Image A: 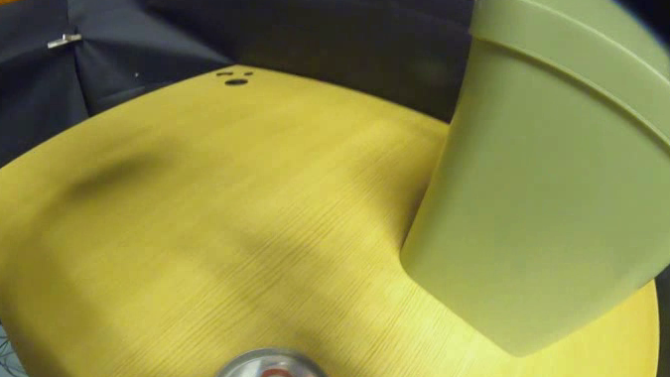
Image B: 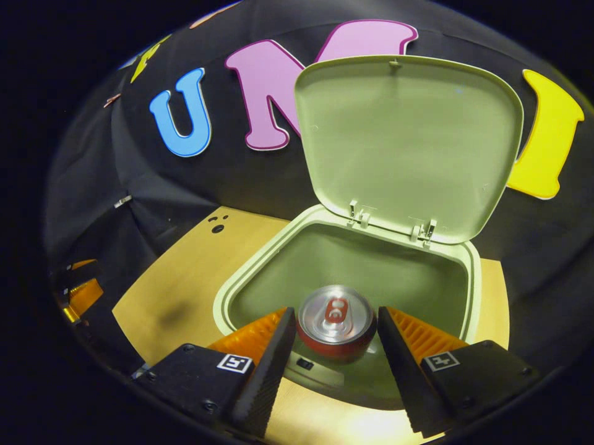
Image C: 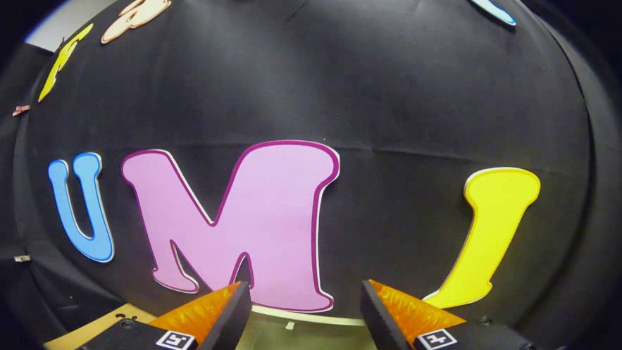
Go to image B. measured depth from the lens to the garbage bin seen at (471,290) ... 10.3 centimeters.
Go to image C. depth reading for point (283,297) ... 29.3 centimeters.
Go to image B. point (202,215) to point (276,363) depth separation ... 79.4 centimeters.
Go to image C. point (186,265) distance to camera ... 30.2 centimeters.
